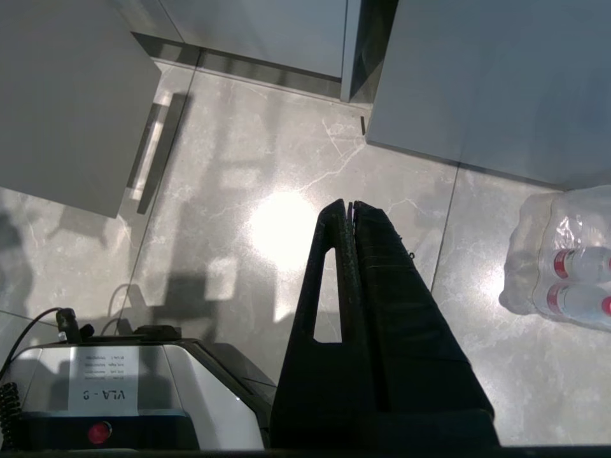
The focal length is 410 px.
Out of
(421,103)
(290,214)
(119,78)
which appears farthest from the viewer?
(290,214)

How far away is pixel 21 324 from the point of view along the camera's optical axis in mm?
849

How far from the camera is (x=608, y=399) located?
2.456ft

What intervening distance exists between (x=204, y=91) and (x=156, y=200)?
0.827 feet

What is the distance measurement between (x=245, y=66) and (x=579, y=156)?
0.655 metres

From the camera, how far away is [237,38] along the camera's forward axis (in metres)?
0.731

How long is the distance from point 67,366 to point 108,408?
8.5 centimetres

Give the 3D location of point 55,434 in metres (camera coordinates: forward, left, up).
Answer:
(0.588, 0.358, -0.295)

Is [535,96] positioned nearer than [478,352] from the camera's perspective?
Yes

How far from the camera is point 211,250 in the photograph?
2.754 feet

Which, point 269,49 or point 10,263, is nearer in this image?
point 269,49

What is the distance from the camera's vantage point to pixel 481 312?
0.785 metres

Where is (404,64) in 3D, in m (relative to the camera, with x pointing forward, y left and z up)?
(0.531, -0.130, 0.216)

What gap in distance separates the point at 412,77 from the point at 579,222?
41.8 cm

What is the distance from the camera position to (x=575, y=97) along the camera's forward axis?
492 millimetres

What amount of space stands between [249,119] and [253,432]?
0.591 meters

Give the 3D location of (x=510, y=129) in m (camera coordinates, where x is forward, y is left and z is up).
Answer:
(0.616, -0.315, 0.154)

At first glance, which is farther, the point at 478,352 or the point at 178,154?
the point at 178,154

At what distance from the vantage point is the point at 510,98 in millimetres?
533

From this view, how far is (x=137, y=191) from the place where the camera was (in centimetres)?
86.2

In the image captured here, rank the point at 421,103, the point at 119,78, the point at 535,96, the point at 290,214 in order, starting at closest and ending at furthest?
the point at 535,96, the point at 421,103, the point at 119,78, the point at 290,214

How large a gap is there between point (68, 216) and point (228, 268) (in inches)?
14.06

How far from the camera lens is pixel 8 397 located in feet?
1.924
